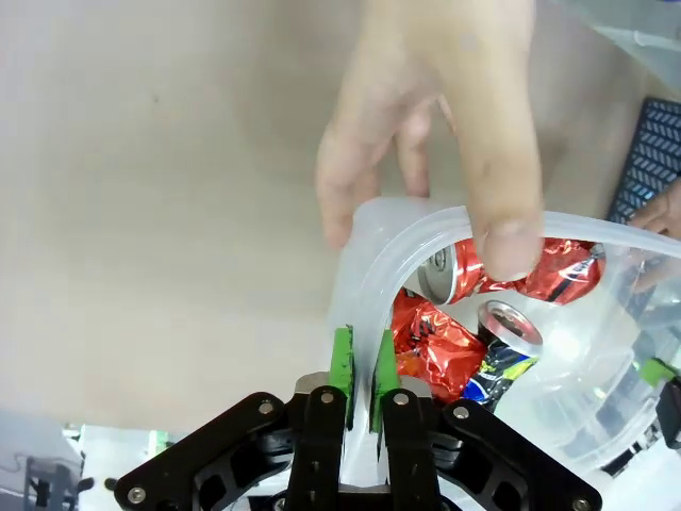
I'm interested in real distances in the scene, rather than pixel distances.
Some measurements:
The Euclidean distance from the spot at pixel (297, 102) to the spot at pixel (76, 262) measures 263 millimeters.
In the comparison between the spot at pixel (286, 355) and the spot at pixel (173, 88), the closer to the camera is the spot at pixel (173, 88).
Comparing the spot at pixel (324, 265) with the spot at pixel (297, 102), the object at greater depth is the spot at pixel (324, 265).
The distance from the camera to the spot at pixel (169, 120) is 296 millimeters.
Looking through the camera, the spot at pixel (76, 262) is about 321 millimeters away.
From the viewpoint of this photo, the spot at pixel (55, 52) is 226 millimeters away.
